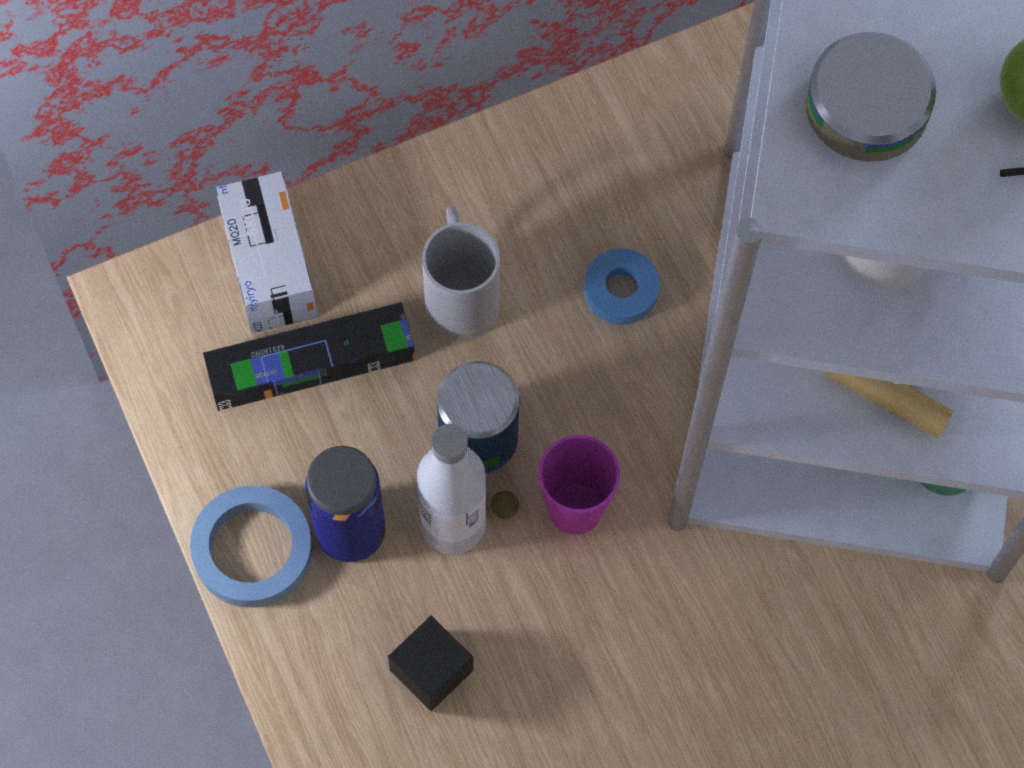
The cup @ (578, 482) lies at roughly 2.24 m from the camera.
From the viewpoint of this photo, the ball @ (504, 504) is 2.22 m away.
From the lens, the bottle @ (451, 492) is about 2.08 m away.
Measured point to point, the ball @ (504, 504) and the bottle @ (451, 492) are 0.15 m apart.
